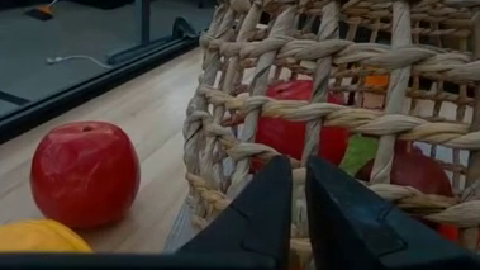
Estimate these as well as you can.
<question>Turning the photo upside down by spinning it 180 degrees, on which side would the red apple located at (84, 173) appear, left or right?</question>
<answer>Right.</answer>
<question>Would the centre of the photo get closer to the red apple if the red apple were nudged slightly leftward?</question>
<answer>No.</answer>
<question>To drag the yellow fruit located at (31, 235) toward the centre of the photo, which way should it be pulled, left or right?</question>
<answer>Right.</answer>
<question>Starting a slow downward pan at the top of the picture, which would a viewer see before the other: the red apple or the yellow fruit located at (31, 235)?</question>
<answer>The red apple.</answer>
